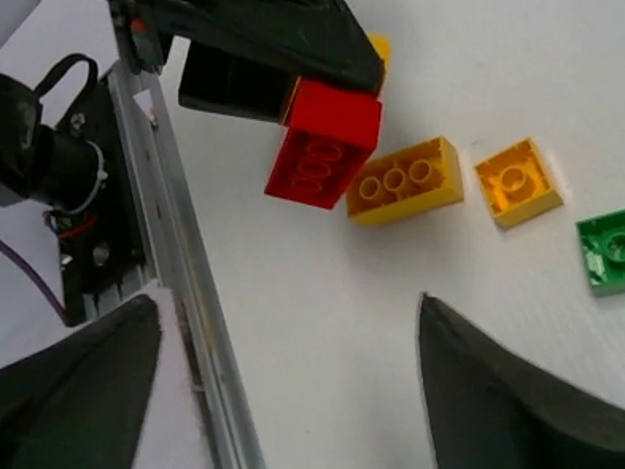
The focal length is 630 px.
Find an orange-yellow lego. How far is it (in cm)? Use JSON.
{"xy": [406, 180], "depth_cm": 34.5}
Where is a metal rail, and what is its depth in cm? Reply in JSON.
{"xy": [228, 390], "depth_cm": 42.1}
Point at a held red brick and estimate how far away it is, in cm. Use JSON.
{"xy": [323, 143], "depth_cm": 22.1}
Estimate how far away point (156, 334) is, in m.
0.15
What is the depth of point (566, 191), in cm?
31.1
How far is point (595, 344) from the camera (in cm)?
28.6
